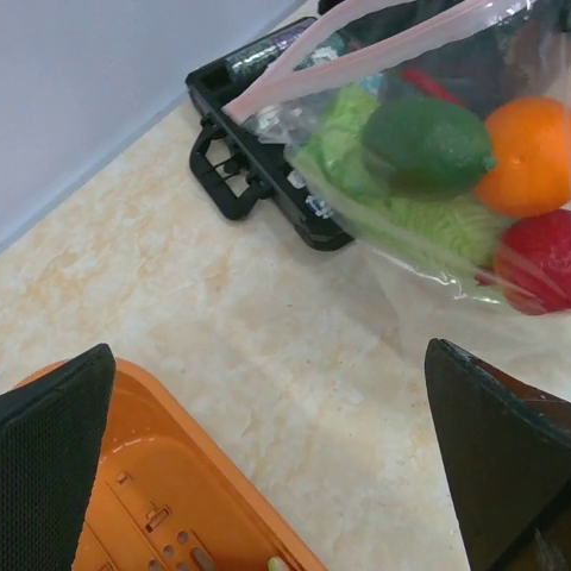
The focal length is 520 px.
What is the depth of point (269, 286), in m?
0.567
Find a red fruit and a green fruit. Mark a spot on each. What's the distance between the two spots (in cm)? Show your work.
Red fruit: pixel (556, 258), depth ≈ 30.3 cm
Green fruit: pixel (426, 143), depth ≈ 31.8 cm
Offset across the image ≈ 10.3 cm
Depth offset = 31.8 - 30.3 = 1.5 cm
Distance = √(offset across the image² + depth offset²) = √(10.3² + 1.5²) = 10.4 cm
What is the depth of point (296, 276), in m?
0.568
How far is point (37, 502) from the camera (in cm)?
9.8
